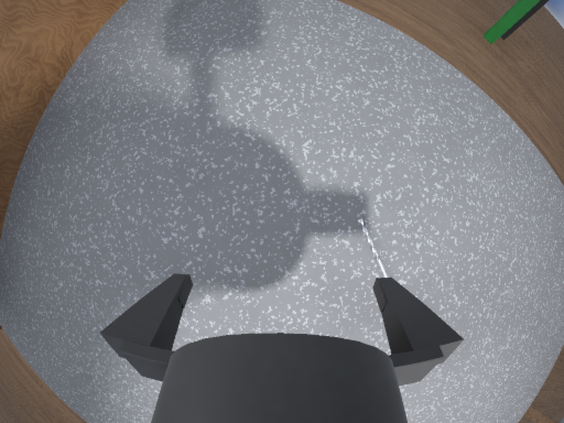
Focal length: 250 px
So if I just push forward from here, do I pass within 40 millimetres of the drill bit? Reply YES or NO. NO
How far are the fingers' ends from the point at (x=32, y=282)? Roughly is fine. 283 millimetres
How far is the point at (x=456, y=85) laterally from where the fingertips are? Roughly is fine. Right 171 millimetres
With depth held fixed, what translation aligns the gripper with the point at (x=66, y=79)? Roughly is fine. Left 251 millimetres / up 134 millimetres
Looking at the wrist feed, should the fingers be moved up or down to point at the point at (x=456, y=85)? Up
